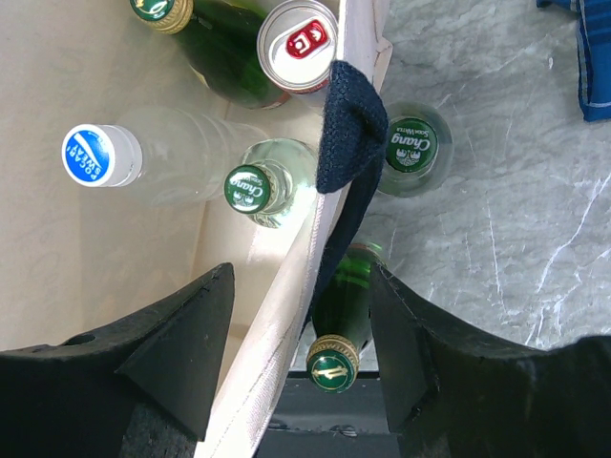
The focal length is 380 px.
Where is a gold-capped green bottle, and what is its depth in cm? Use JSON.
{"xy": [335, 324], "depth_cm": 22.9}
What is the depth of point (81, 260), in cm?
24.9
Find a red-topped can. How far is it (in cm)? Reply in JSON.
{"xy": [298, 34], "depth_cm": 22.1}
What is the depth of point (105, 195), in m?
0.254
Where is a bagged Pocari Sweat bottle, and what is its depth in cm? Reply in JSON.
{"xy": [94, 155], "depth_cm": 17.6}
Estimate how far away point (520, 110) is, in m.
0.324
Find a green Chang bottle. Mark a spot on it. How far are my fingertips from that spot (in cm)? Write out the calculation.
Where the fingertips would meet: pixel (299, 273), depth ≈ 14.9 cm
Green Chang bottle: pixel (250, 188), depth ≈ 20.5 cm
Ahead = object depth − fingertip depth = 20.5 − 14.9 = 5.6 cm
Right of the fingertips ≈ -2.9 cm
Down from the fingertips ≈ -3.9 cm
Distance = √(ahead² + right² + down²) = √(5.6² + (-2.9)² + (-3.9)²) = 7.4 cm
